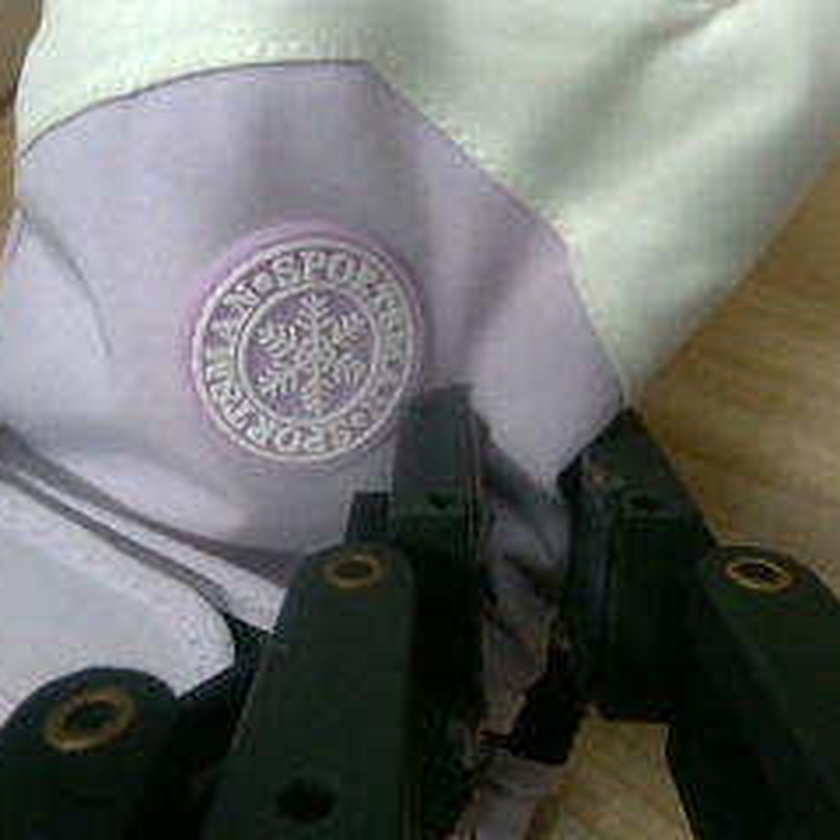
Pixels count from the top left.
[INFO] the round snowflake badge width, estimated: 2.5 centimetres.
